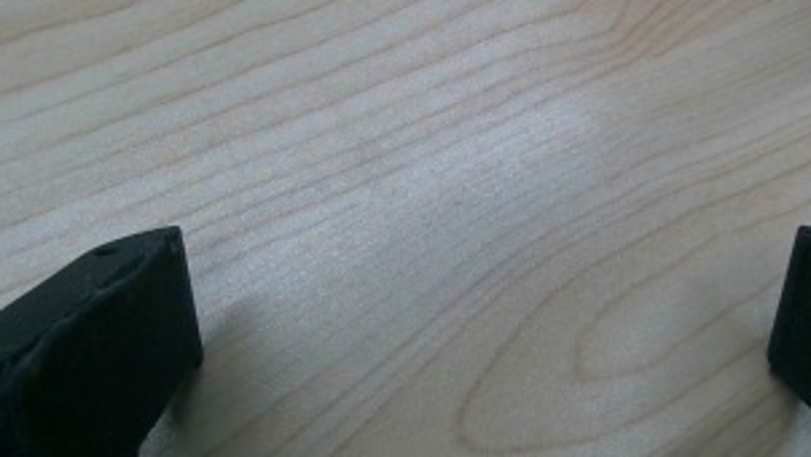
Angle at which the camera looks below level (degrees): 65
